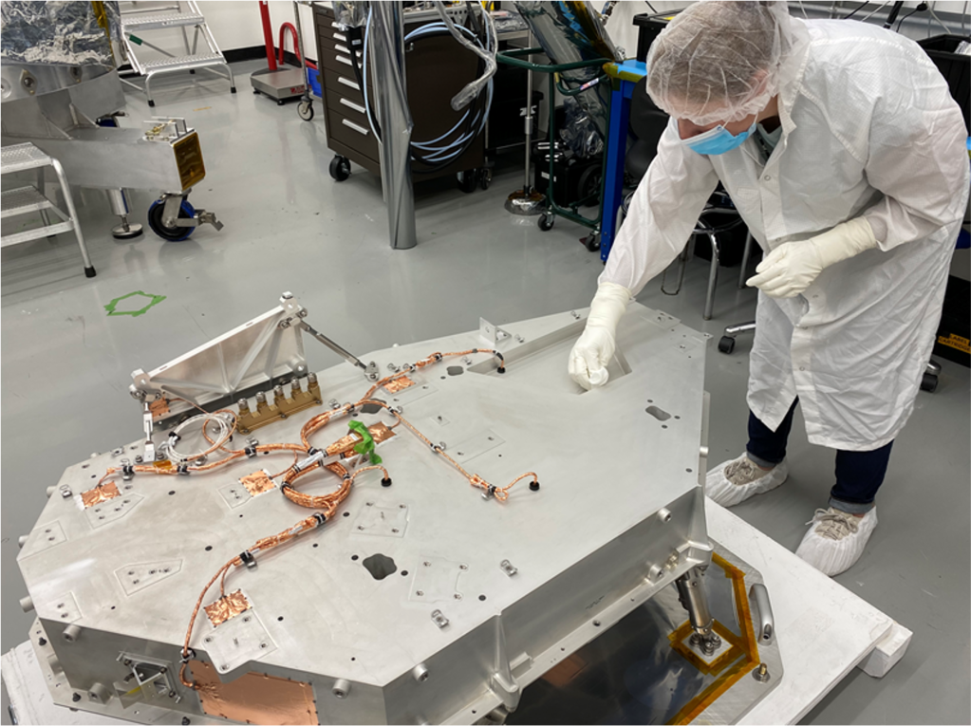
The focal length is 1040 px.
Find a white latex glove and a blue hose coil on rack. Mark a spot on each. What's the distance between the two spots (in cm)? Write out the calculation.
White latex glove: at (811, 258), depth ≈ 205.2 cm
Blue hose coil on rack: at (431, 145), depth ≈ 425.6 cm
Difference across the image ≈ 110.4 cm
Depth difference = 425.6 - 205.2 = 220.4 cm
Straight-line distance = √(difference across the image² + depth difference²) = √(110.4² + 220.4²) = 246.5 cm
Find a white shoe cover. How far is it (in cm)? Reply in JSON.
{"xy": [836, 540], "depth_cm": 247.1}
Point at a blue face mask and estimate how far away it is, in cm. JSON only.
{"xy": [717, 140], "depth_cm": 195.1}
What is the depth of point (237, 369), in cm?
207.5
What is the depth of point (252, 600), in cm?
170.0
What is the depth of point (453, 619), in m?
1.671
